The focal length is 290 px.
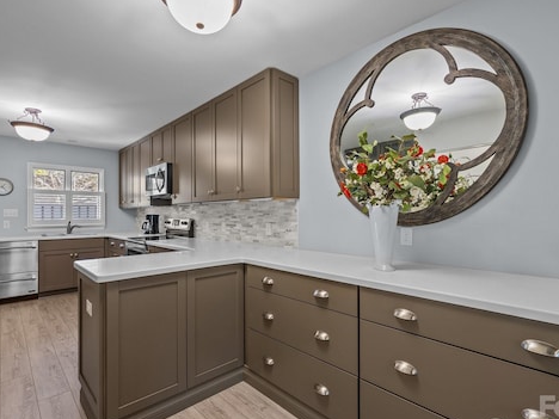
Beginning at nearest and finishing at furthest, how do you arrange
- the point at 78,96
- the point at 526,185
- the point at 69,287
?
the point at 526,185, the point at 78,96, the point at 69,287

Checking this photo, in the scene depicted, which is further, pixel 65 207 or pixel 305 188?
pixel 65 207

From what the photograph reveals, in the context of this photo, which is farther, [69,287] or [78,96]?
[69,287]

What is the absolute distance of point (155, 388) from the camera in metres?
1.77

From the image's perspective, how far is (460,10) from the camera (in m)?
1.74

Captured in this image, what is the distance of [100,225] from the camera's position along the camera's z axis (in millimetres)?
5471

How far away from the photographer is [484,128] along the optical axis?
163 centimetres

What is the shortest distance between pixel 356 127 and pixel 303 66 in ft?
2.43

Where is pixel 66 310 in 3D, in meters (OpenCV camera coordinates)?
(-2.77, 1.32, 3.81)

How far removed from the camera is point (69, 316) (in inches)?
141

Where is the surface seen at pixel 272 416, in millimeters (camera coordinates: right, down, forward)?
(-40, 1281, 1805)

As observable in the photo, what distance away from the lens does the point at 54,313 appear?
3.73m

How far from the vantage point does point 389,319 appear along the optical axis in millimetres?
1374

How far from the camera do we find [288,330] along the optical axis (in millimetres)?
1855

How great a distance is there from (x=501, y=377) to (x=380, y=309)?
49 cm

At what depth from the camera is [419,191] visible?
1.57m

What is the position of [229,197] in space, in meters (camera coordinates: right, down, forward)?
(-0.49, -0.12, 2.88)

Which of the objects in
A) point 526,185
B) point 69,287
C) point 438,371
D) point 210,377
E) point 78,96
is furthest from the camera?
point 69,287

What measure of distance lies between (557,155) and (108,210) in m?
6.21

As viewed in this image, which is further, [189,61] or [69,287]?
[69,287]

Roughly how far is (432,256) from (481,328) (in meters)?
0.77

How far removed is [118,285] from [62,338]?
2052 mm

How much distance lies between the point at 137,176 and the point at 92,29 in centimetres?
322
